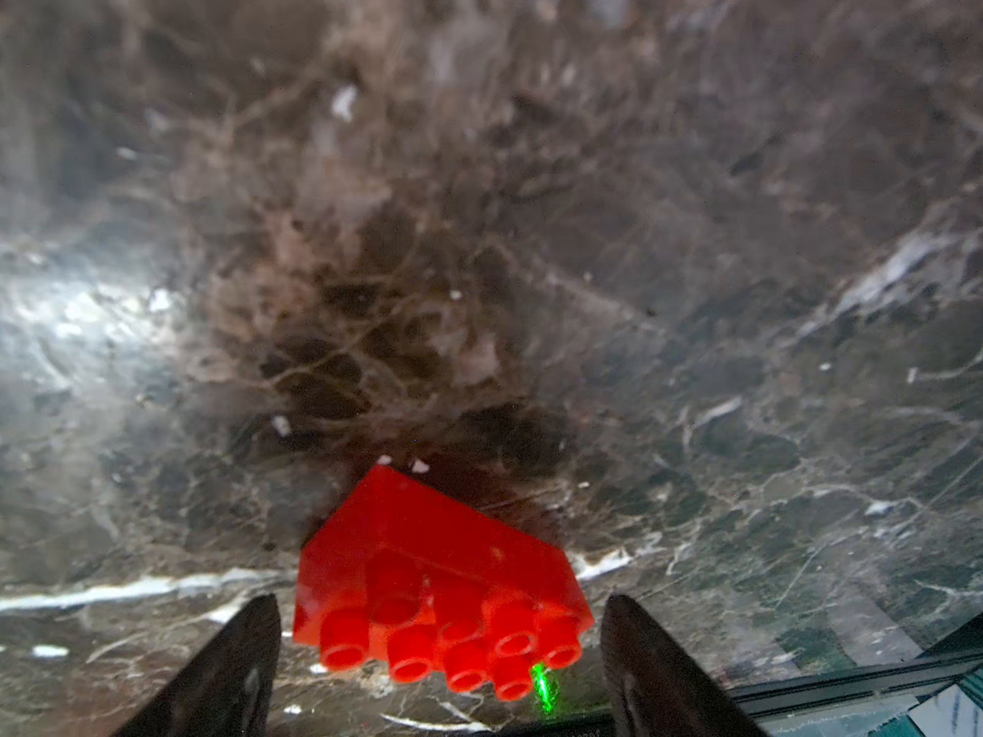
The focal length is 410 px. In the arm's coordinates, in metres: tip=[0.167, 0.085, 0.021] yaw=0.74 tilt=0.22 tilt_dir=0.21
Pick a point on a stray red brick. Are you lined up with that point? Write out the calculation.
Stray red brick: at (427, 561)
Where the gripper would land: (439, 614)
Offset right in the picture ≈ -0.003 m
Offset up in the picture ≈ 0.023 m
Picture right, in the arm's axes = (cos(yaw), sin(yaw)) = (cos(0.74), sin(0.74)) = (0.738, 0.674)
Picture up, in the arm's axes = (-sin(yaw), cos(yaw)) = (-0.674, 0.738)
Move = offset right * picture right + offset up * picture up = -0.003 * (0.738, 0.674) + 0.023 * (-0.674, 0.738) = (-0.018, 0.015) m
Goal = tip + move = (0.167, 0.085) + (-0.018, 0.015) = (0.149, 0.100) m
Distance to move = sqrt((-0.018)^2 + 0.015^2) = 0.023 m
Lined up (within 0.02 m)? 0.023 >= 0.02, so no
